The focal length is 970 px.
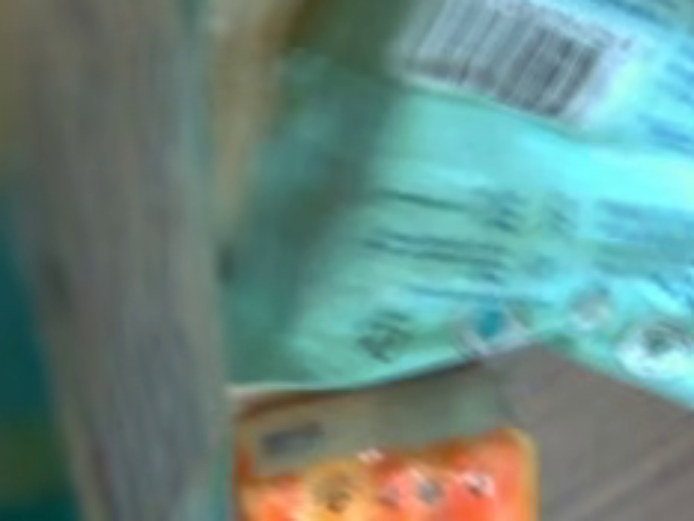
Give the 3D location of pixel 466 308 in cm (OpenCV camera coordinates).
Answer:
(1.7, 0.7, 15.6)

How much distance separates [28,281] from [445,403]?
13.7cm

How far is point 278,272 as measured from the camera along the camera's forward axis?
14.5 cm

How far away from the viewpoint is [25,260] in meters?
0.060

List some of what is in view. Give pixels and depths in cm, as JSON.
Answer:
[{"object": "teal packet", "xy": [653, 180], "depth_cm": 15.1}]

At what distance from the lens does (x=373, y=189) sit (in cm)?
13.9

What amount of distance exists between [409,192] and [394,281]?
15 millimetres

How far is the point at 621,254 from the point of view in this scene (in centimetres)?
16.0

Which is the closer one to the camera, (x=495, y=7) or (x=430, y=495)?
(x=495, y=7)

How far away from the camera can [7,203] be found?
58 mm

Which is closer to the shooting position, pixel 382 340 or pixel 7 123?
pixel 7 123

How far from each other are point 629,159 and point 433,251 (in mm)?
29

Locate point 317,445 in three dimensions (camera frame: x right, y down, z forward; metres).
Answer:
(-0.006, 0.034, 0.182)

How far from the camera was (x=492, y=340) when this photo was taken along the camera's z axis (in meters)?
0.163

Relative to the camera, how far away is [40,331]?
6.2 centimetres

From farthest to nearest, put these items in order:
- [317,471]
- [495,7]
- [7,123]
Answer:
[317,471]
[495,7]
[7,123]

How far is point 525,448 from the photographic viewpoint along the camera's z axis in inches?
7.41

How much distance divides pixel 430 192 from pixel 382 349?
2.8 cm
